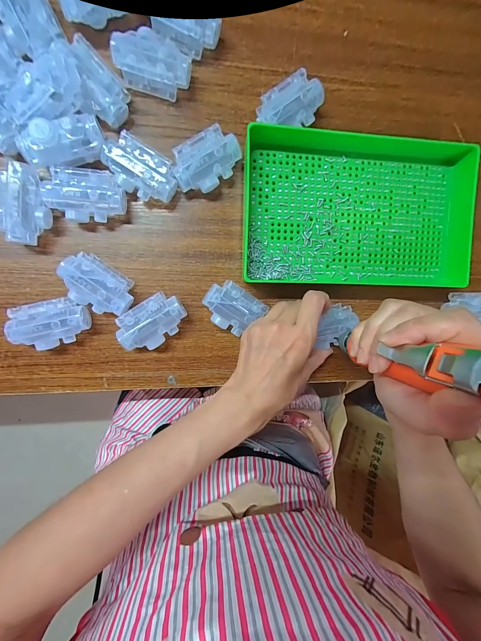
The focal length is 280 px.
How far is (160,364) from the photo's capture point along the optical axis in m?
0.310

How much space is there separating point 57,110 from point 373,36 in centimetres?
33.4

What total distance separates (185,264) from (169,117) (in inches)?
5.79

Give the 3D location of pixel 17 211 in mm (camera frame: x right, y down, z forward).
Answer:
(-200, -97, 252)

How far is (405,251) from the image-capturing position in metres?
0.320

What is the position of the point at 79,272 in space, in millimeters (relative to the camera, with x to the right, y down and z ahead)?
(-151, -45, 264)

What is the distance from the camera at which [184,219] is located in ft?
0.975

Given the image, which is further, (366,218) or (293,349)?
(366,218)

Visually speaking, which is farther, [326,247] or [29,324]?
[326,247]

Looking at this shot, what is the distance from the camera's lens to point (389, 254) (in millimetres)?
318

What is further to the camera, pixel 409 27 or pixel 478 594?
pixel 409 27

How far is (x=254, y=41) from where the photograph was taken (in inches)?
11.37

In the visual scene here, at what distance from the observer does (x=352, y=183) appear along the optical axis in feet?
1.000

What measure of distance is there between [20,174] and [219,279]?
0.659 feet

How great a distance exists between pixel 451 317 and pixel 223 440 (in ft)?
0.617

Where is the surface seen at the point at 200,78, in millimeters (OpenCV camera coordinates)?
(-41, -244, 284)

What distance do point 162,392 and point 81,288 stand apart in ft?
0.671

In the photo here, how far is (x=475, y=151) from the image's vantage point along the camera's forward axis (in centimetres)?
29.2

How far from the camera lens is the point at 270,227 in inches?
11.77

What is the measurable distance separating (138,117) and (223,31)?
121mm

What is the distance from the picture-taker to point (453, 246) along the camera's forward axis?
1.028 feet
